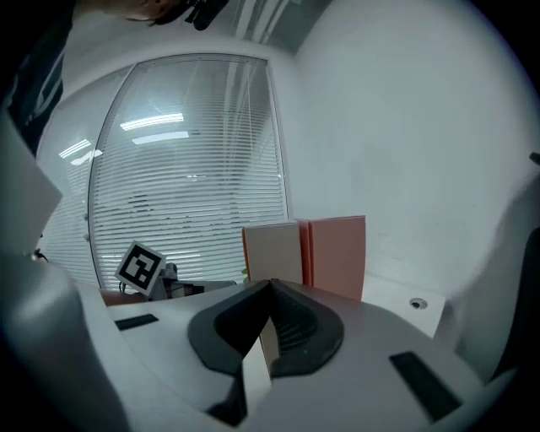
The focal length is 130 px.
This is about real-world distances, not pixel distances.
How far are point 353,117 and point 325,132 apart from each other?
210 millimetres

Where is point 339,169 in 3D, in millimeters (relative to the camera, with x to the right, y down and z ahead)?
(382, -265, 643)

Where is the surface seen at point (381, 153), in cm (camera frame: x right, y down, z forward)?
(46.8, -26.5, 41.0)

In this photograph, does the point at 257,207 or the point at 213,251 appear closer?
the point at 213,251

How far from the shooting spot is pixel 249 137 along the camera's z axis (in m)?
0.636

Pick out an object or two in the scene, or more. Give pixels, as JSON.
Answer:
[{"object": "pink box", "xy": [337, 253]}, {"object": "beige box", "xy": [272, 250]}]

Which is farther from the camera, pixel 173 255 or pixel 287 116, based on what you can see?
pixel 287 116

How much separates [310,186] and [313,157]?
0.202m

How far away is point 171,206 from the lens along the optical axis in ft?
1.630

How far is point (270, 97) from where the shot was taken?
67.9 centimetres

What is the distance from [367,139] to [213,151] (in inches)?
29.10

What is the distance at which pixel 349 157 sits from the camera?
56.9 cm

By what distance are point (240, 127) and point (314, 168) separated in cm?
49.4

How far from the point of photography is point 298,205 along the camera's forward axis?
664 mm

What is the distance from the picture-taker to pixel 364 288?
1.360 feet

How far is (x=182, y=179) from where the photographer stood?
1.690 feet

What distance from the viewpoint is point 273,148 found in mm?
689

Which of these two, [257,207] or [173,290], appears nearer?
[173,290]
